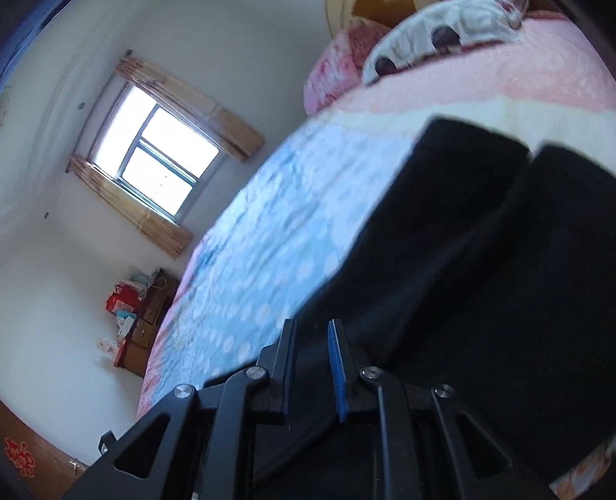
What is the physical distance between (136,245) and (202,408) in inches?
119.68

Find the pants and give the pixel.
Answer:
(481, 277)

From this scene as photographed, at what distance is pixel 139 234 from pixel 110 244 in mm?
524

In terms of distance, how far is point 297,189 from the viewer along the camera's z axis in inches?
19.32

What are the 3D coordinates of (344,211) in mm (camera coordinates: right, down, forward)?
(41, -43, 266)

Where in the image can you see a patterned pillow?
[443,33]

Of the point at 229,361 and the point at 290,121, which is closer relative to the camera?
the point at 229,361

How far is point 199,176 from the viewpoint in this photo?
2.238 meters

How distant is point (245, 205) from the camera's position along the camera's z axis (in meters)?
0.934

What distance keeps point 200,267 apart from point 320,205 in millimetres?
779

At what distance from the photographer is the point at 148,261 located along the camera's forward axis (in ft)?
7.994

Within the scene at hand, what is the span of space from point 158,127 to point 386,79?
238.1 centimetres

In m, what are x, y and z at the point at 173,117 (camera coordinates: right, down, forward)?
(-1.367, -1.384, 1.886)

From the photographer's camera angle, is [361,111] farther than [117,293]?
No

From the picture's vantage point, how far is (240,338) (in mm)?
300

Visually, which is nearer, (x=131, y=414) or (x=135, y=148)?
(x=131, y=414)

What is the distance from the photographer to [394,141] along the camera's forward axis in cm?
27.0

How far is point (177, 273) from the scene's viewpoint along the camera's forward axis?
101.09 inches

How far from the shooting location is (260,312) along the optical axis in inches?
11.65
